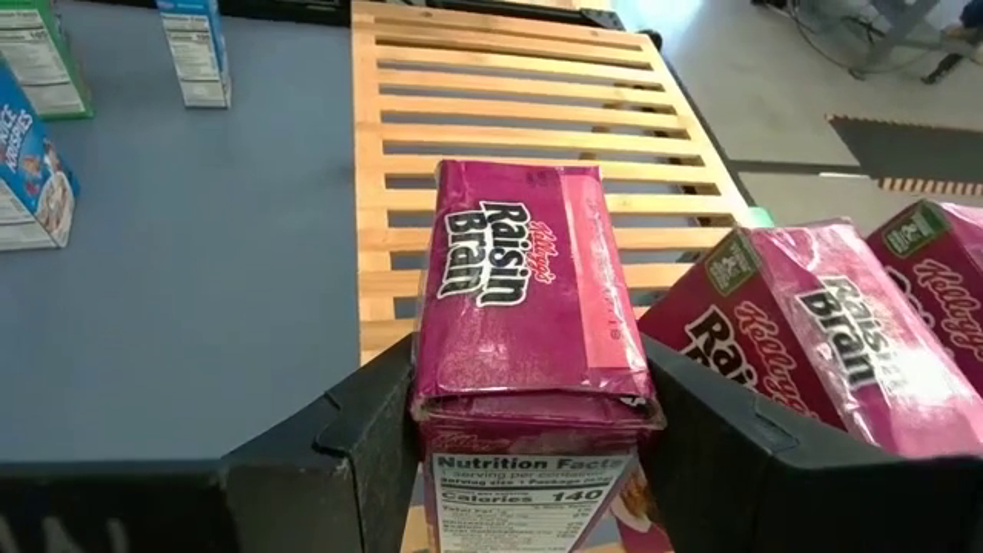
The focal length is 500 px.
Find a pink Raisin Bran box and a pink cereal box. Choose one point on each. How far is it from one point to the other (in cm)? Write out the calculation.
Pink Raisin Bran box: pixel (533, 409), depth ~ 8.4 cm
Pink cereal box: pixel (787, 312), depth ~ 12.3 cm
Gap in the image plane ~ 6.8 cm
Depth gap = 12.3 - 8.4 = 3.9 cm
Distance = sqrt(gap in the image plane**2 + depth gap**2) = sqrt(6.8**2 + 3.9**2) = 7.8 cm
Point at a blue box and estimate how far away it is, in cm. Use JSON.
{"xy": [39, 186], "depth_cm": 36.8}
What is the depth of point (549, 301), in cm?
9.5
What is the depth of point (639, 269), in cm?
28.7
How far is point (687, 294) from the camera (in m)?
0.156
